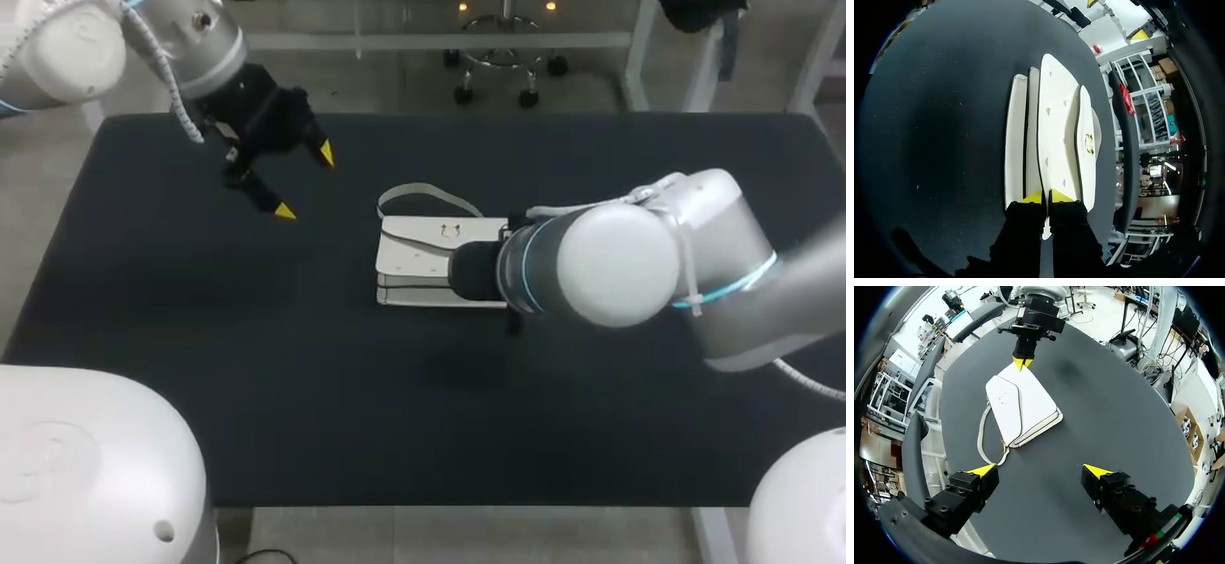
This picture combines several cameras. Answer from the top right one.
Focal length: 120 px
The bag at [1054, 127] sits 0.115 m from the camera.
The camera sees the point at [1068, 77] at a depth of 0.144 m.
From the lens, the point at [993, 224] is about 0.112 m away.
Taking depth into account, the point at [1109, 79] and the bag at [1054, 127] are 1.194 m apart.
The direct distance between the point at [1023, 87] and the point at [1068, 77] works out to 0.066 m.
